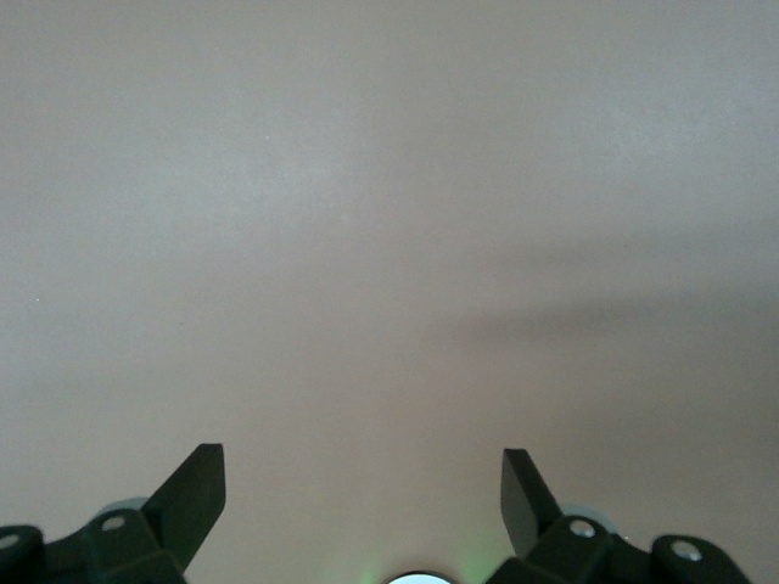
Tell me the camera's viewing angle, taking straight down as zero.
9°.

